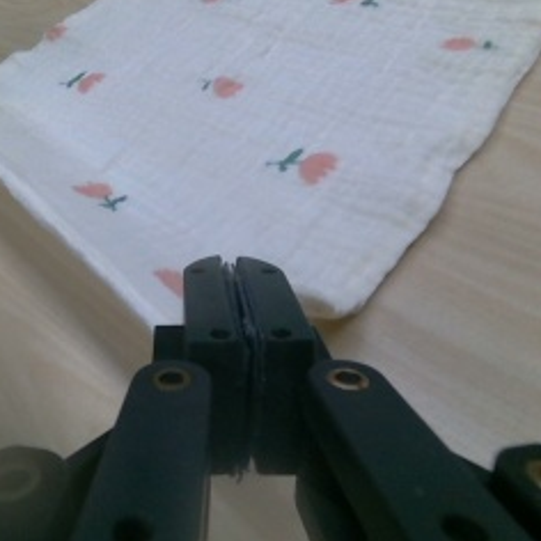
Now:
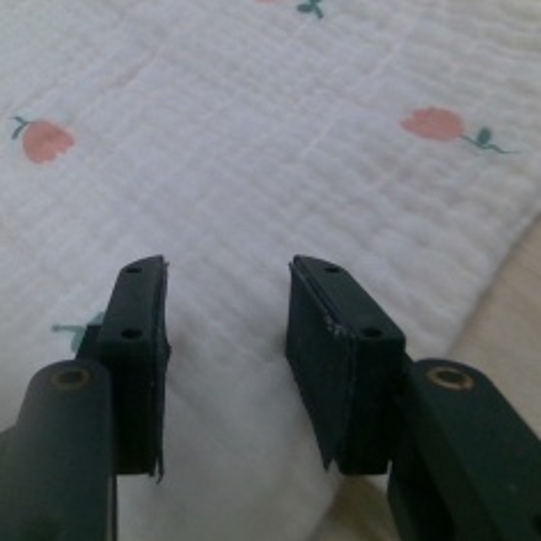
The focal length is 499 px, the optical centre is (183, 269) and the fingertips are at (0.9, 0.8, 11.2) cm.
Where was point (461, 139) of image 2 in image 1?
[473, 48]
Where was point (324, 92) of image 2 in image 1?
[388, 41]
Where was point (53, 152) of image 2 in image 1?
[233, 91]
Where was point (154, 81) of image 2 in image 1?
[283, 51]
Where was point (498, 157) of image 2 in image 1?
[497, 51]
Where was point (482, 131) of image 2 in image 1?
[486, 42]
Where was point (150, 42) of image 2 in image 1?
[273, 33]
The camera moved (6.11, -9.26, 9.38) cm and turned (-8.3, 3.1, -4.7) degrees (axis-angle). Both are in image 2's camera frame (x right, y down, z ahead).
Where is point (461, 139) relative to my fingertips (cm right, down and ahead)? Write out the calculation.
In image 1: (473, 48)
Lens distortion: small
With the camera's turn undone = (473, 48) rotated by (8.3, -3.1, 4.7) degrees = (478, -11)
Disparity in y = -11 − 139 = -150 px
Pixels from centre = -11 − 269 = -280 px
Depth = (focal length × move down − pixels from centre × move ahead) ÷ disparity = (499 × (-9.26) − (-280) × 9.38) ÷ (-150) = (-4620.74 − (-2626.4)) ÷ (-150) = -1994.34 ÷ (-150) = 13.3 cm
Right of the camera = (x − centre x) × depth ÷ focal length = (461 − 183) × 13.3 ÷ 499 = 7.4 cm
Down from the camera = (y − centre y) × depth ÷ focal length = (139 − 269) × 13.3 ÷ 499 = -3.5 cm
From the fingertips = (right, down, depth) − fingertips = (7.4, -3.5, 13.3) − (0.9, 0.8, 11.2) = (6.5, -4.3, 2.1) cm
Would the fingertips close on that exact spot? no
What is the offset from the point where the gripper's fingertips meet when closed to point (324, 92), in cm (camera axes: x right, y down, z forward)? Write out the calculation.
In image 1: (388, 41)
Lens distortion: small
With the camera's turn undone = (388, 41) rotated by (8.3, -3.1, 4.7) degrees = (394, -28)
Disparity in y = -28 − 92 = -120 px
Pixels from centre = -28 − 269 = -297 px
Depth = (focal length × move down − pixels from centre × move ahead) ÷ disparity = (499 × (-9.26) − (-297) × 9.38) ÷ (-120) = (-4620.74 − (-2785.86)) ÷ (-120) = -1834.88 ÷ (-120) = 15.3 cm
Right of the camera = (x − centre x) × depth ÷ focal length = (324 − 183) × 15.3 ÷ 499 = 4.3 cm
Down from the camera = (y − centre y) × depth ÷ focal length = (92 − 269) × 15.3 ÷ 499 = -5.4 cm
From the fingertips = (right, down, depth) − fingertips = (4.3, -5.4, 15.3) − (0.9, 0.8, 11.2) = (3.4, -6.2, 4.1) cm
Would the fingertips close on that exact spot? no
